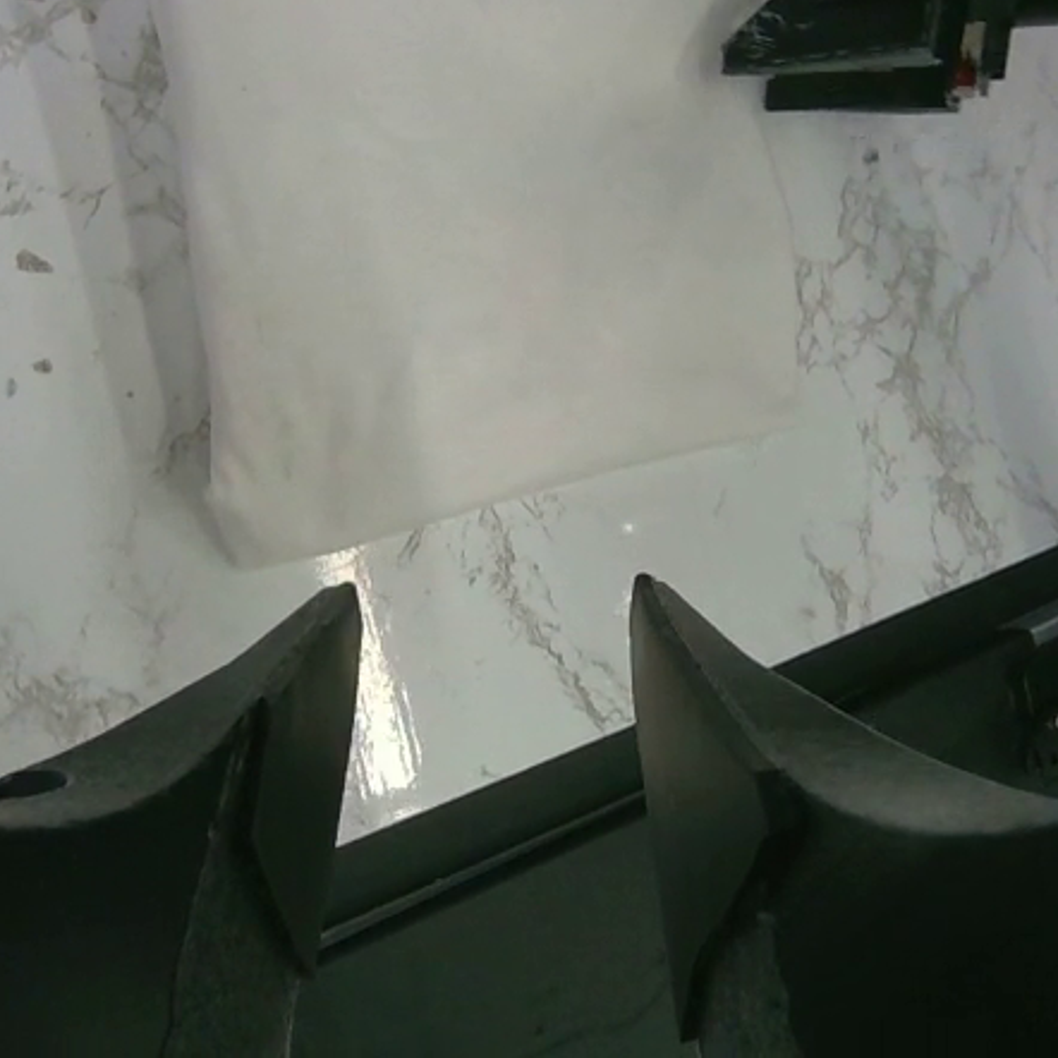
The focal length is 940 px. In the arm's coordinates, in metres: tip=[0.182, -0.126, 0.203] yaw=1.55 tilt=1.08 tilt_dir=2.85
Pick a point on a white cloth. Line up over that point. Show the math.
White cloth: at (491, 245)
Spot straight below the gripper: (248, 610)
Offset right in the picture ≈ 0.074 m
Offset up in the picture ≈ 0.130 m
Picture right, in the arm's axes = (cos(yaw), sin(yaw)) = (cos(1.55), sin(1.55)) = (0.021, 1.000)
Picture up, in the arm's axes = (-sin(yaw), cos(yaw)) = (-1.000, 0.021)
Move = offset right × picture right + offset up × picture up = 0.074 × (0.021, 1.000) + 0.130 × (-1.000, 0.021) = (-0.128, 0.077) m
New position = tip + move = (0.182, -0.126) + (-0.128, 0.077) = (0.054, -0.049) m
Distance to move = √((-0.128)² + 0.077²) = 0.149 m
Lined up already (within 0.02 m)? 0.149 ≥ 0.02, so no
